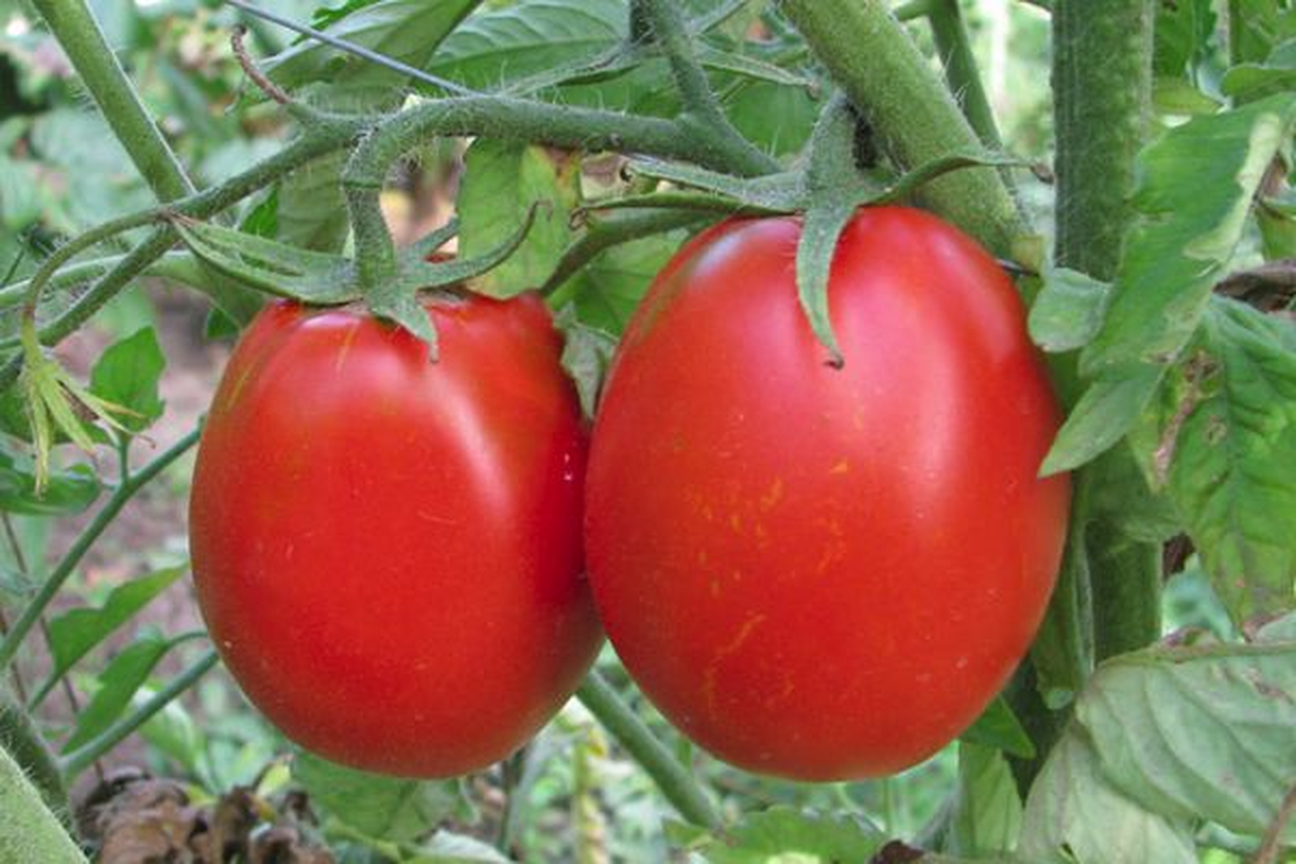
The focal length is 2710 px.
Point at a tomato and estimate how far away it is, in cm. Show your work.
Position in the image: (824, 497)
Edge pixels: (802, 778), (862, 212)
Size in the image = √((862 - 802)² + (778 - 212)²) = 569 px
Real size ≈ 7.5 cm
Distance from the camera = focal length × real size / size in the image = 2710 × 7.5 / 569 = 35.7 cm
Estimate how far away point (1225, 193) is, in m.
0.336
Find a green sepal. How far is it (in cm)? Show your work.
Position in the image: (271, 264)
Edge pixels: (171, 223), (359, 294)
Size in the image = √((359 - 171)² + (294 - 223)²) = 201 px
Real size ≈ 2.9 cm
Distance from the camera = focal length × real size / size in the image = 2710 × 2.9 / 201 = 39.1 cm
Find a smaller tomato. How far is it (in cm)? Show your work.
Position in the image: (398, 534)
Edge pixels: (368, 314), (424, 776)
Size in the image = √((424 - 368)² + (776 - 314)²) = 465 px
Real size ≈ 6.4 cm
Distance from the camera = focal length × real size / size in the image = 2710 × 6.4 / 465 = 37.3 cm
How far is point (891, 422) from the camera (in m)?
0.348
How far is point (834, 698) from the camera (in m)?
0.358
